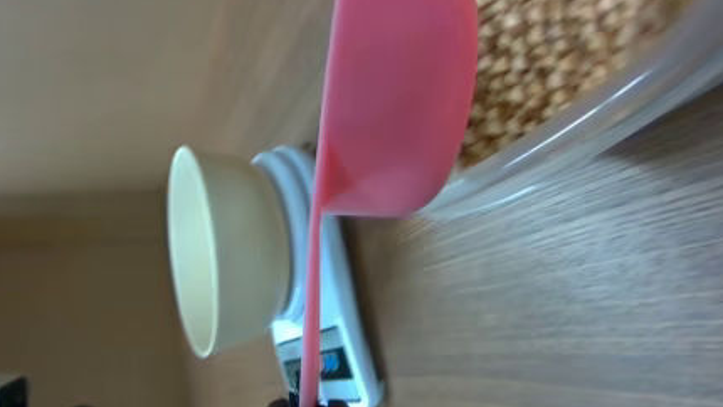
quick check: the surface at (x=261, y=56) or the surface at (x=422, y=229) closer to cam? the surface at (x=422, y=229)
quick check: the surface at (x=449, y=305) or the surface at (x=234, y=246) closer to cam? the surface at (x=449, y=305)
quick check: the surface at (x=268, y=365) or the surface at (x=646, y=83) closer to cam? the surface at (x=646, y=83)
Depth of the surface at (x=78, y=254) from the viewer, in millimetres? 1075 millimeters
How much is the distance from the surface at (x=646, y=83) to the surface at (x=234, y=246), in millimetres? 282 millimeters
